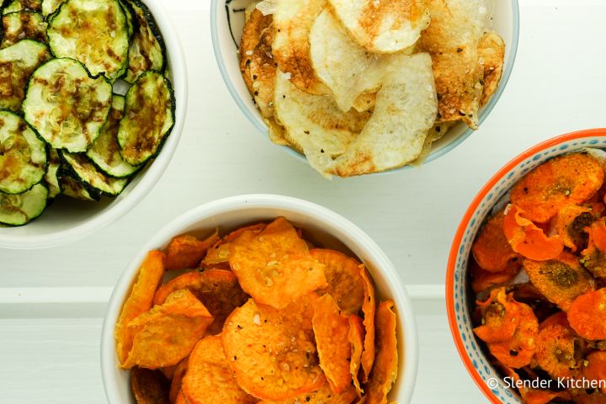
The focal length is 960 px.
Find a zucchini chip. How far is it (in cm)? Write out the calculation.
Pixel: (67, 104)
Edges: (47, 63), (87, 147)
Size in pixels = √((87 - 47)² + (147 - 63)²) = 93 px
Actual size ≈ 3.4 cm
Depth = focal length × actual size / size in pixels = 960 × 3.4 / 93 = 35.1 cm
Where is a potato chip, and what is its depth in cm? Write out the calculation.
Pixel: (393, 120)
Edges: (348, 176), (430, 58)
Size in pixels = √((430 - 348)² + (176 - 58)²) = 144 px
Actual size ≈ 5.4 cm
Depth = focal length × actual size / size in pixels = 960 × 5.4 / 144 = 36.0 cm
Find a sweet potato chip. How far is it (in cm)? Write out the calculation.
Pixel: (368, 324)
Edges: (363, 265), (367, 380)
Size in pixels = √((367 - 363)² + (380 - 265)²) = 115 px
Actual size ≈ 4.3 cm
Depth = focal length × actual size / size in pixels = 960 × 4.3 / 115 = 35.9 cm
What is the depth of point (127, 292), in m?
0.362
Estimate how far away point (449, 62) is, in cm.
36.2
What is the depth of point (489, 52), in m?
0.367
